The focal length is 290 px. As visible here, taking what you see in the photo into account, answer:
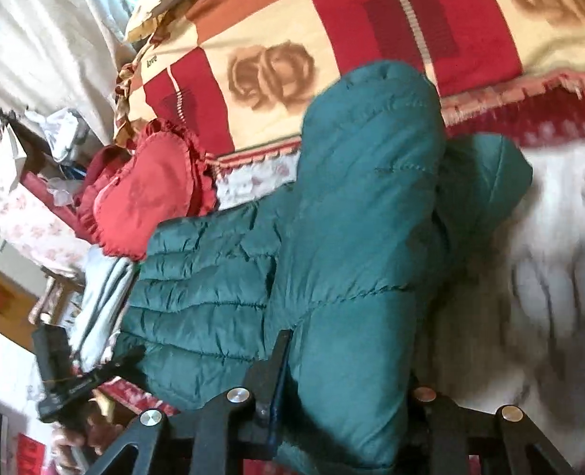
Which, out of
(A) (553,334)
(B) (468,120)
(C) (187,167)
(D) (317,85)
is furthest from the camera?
(C) (187,167)

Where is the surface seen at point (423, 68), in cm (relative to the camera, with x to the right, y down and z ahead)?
(17.5, -24.5, 33.5)

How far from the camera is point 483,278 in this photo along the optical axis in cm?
18.7

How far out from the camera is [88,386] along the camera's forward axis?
23.1 centimetres

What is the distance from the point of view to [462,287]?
19.3cm

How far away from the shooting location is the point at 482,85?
29.7 centimetres

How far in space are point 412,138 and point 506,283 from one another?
0.466ft

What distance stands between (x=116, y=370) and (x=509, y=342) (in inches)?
14.86

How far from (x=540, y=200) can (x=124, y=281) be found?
33.41 inches

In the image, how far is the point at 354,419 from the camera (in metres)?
0.067

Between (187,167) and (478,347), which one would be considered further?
(187,167)

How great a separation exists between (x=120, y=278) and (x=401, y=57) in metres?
0.795

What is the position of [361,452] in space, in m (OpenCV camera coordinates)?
(0.017, 0.057, 0.061)

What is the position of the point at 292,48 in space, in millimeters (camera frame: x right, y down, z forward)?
(-9, -330, 435)

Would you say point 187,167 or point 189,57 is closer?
point 189,57

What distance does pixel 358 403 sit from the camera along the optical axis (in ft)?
0.224

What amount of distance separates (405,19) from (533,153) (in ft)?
0.866

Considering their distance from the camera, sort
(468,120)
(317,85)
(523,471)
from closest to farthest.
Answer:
(523,471)
(468,120)
(317,85)

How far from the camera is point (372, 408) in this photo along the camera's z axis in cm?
6.5

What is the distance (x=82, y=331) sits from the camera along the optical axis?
643mm

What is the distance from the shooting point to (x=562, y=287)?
0.138 meters

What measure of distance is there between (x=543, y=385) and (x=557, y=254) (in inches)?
3.93

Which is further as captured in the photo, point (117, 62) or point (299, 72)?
point (117, 62)
